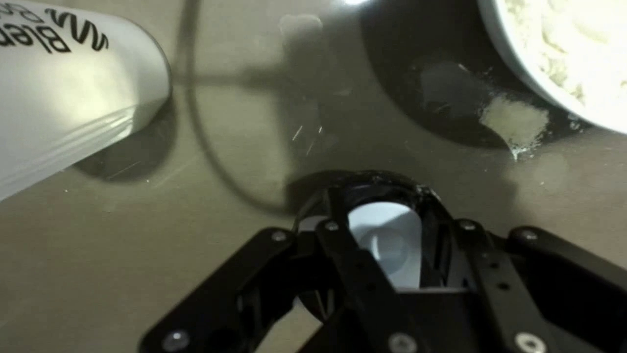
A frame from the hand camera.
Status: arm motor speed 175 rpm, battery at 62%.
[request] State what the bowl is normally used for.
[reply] Holding food
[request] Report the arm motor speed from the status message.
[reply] 175 rpm
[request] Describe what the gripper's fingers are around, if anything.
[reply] A dark, glossy object with a pale top
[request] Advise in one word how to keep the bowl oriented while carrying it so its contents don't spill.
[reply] Upright
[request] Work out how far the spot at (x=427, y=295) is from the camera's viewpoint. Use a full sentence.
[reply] The depth of the spot at (x=427, y=295) is 9.4cm.
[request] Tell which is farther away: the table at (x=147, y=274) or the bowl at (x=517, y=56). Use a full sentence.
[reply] Ranking the table at (x=147, y=274) and the bowl at (x=517, y=56) by depth, the farther comes out as the table.
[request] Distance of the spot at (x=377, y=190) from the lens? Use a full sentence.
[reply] The distance from the camera to the spot at (x=377, y=190) is 16.5cm.
